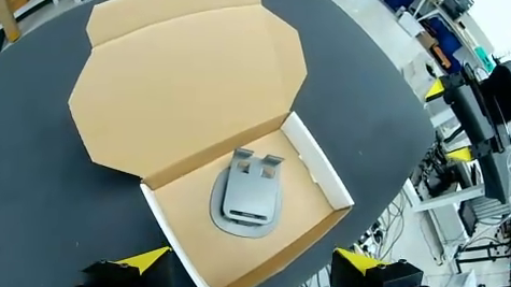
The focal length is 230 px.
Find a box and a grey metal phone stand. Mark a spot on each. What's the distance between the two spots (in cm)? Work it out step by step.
Box: at (164, 125), depth ≈ 19.9 cm
Grey metal phone stand: at (245, 195), depth ≈ 24.7 cm
Gap across the image ≈ 10.3 cm
Depth gap = 24.7 − 19.9 = 4.8 cm
Total distance = √(gap across the image² + depth gap²) = √(10.3² + 4.8²) = 11.4 cm
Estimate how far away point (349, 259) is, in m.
0.087
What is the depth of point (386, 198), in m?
0.327
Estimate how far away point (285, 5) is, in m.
0.427
